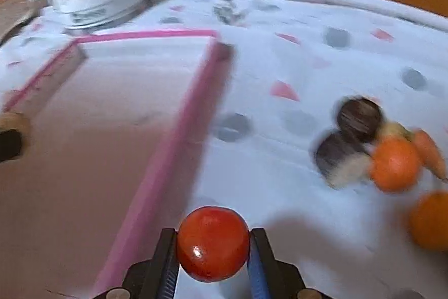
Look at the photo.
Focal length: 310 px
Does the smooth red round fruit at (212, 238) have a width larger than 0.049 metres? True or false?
False
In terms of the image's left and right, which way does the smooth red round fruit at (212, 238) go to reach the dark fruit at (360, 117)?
Right
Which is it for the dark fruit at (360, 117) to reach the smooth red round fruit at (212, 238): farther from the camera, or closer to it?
Closer
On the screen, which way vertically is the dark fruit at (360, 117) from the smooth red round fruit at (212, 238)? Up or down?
Up
